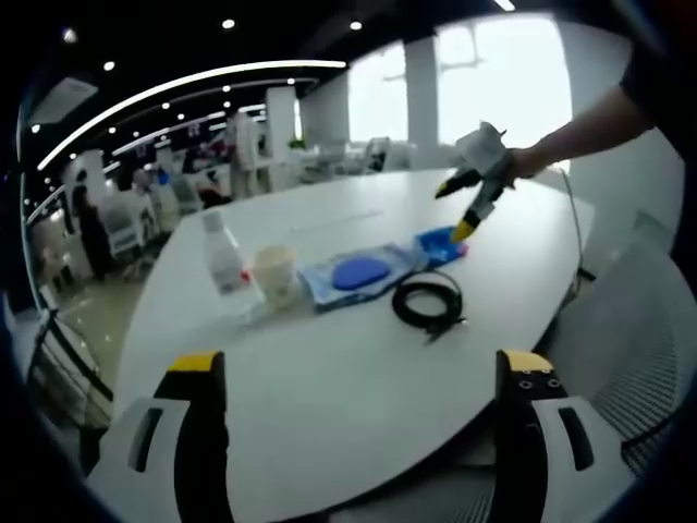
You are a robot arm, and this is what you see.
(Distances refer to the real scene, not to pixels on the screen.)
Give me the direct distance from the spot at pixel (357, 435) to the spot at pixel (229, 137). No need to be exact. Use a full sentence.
The 3D distance between the spot at pixel (357, 435) and the spot at pixel (229, 137) comes to 9 feet.

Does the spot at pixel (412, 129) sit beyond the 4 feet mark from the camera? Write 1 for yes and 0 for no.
1

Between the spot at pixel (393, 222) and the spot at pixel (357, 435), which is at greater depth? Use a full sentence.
Of the spot at pixel (393, 222) and the spot at pixel (357, 435), the one farther from the camera is the spot at pixel (393, 222).

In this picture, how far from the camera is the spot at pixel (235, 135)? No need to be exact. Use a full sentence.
The depth at the spot at pixel (235, 135) is 7 feet.

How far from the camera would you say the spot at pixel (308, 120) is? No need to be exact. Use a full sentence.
The distance from the camera to the spot at pixel (308, 120) comes out to 18 feet.

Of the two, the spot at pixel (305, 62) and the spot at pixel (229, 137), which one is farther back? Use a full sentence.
For the spot at pixel (305, 62) versus the spot at pixel (229, 137), the deeper object is the spot at pixel (305, 62).

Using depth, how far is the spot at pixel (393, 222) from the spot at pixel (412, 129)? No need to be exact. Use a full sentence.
The Euclidean distance from the spot at pixel (393, 222) to the spot at pixel (412, 129) measures 10 feet.

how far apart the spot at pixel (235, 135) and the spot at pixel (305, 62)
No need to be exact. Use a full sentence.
A straight line from the spot at pixel (235, 135) to the spot at pixel (305, 62) would be 8 feet long.

